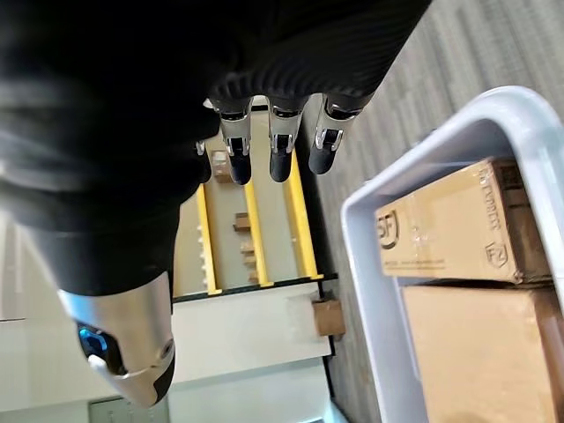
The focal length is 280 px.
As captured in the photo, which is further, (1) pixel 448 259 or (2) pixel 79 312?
(1) pixel 448 259

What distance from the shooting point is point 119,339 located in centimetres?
7.0

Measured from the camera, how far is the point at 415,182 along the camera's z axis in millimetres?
366

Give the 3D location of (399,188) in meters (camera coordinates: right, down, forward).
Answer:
(0.182, -0.053, 0.388)

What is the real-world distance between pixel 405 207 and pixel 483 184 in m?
0.123

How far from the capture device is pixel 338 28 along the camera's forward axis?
0.063 metres

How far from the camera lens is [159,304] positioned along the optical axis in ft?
0.237

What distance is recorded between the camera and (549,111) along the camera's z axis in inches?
7.08

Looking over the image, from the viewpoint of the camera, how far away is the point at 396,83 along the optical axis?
3.016ft

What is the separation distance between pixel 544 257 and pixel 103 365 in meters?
0.331

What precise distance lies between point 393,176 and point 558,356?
23.7cm

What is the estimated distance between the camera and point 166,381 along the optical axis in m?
0.088

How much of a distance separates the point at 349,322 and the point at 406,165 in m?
1.453

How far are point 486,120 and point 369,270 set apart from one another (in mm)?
324

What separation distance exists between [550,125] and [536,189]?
42 mm

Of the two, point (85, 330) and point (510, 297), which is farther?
point (510, 297)

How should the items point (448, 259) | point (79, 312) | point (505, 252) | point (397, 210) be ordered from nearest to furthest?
point (79, 312)
point (505, 252)
point (448, 259)
point (397, 210)

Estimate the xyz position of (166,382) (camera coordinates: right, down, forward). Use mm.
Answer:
(-32, 49, 89)

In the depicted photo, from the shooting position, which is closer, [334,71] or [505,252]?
[334,71]

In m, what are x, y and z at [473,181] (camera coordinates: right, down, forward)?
(0.203, -0.045, 0.278)

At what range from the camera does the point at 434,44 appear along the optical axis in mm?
760

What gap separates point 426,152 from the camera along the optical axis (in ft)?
0.948

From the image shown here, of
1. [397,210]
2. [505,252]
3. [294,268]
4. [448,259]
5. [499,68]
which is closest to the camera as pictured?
[505,252]
